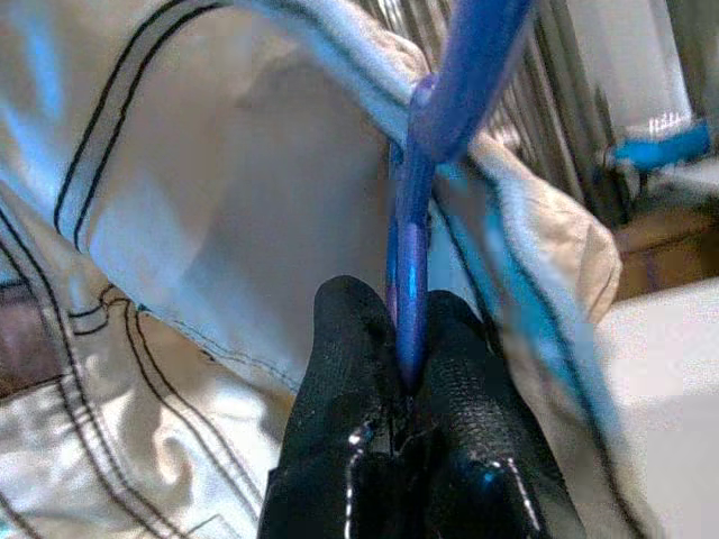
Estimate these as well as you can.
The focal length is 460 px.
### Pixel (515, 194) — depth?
around 80 millimetres

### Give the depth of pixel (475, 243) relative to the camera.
around 89 millimetres

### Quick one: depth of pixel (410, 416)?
around 63 millimetres

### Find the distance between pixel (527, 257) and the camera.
around 78 millimetres

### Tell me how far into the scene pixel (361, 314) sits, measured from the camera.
around 76 millimetres

